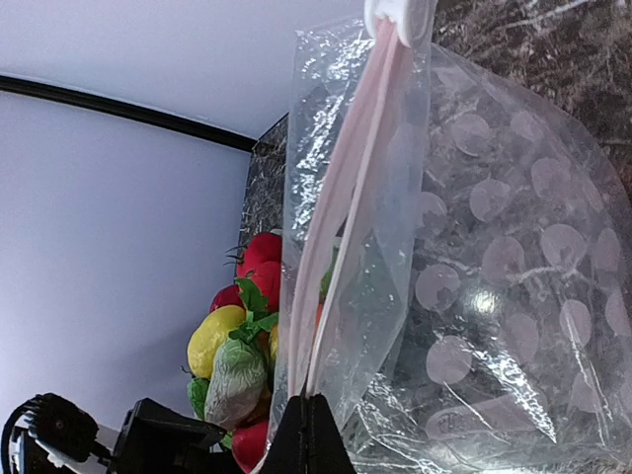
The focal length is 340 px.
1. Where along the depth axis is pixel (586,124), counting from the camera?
about 19.2 cm
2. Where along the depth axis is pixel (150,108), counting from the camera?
about 75.7 cm
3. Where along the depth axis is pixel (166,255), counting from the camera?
about 75.9 cm
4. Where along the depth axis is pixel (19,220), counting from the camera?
about 57.6 cm
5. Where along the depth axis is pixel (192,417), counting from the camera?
about 71.9 cm
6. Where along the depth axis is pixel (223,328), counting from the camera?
about 31.1 cm
